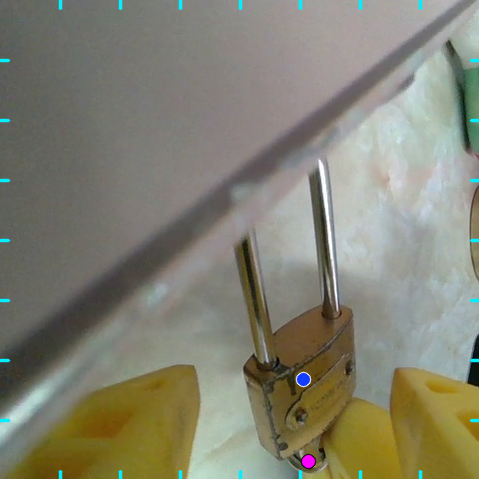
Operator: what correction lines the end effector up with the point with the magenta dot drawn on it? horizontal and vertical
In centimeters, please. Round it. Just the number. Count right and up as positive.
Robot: [+0, -3]
